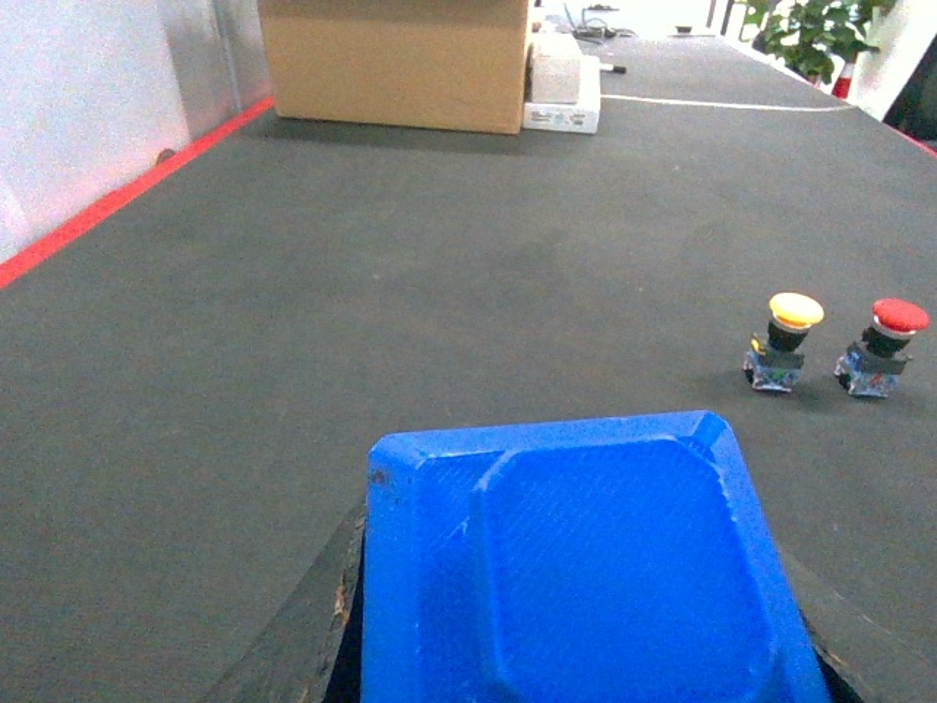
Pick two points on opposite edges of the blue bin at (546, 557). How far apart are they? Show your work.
Physical size ≈ 4.6 cm
Endpoints: (366, 557), (776, 557)
Apparent size = 776 - 366 = 410 px
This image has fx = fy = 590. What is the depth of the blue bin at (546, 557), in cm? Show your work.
Distance from the camera = focal length * physical size / apparent size = 590 * 4.6 / 410 = 6.6 cm
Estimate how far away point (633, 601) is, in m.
0.062
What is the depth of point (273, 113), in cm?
112.8
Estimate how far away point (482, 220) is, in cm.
76.9
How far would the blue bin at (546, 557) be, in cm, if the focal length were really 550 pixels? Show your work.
Distance from the camera = focal length * physical size / apparent size = 550 * 4.6 / 410 = 6.2 cm
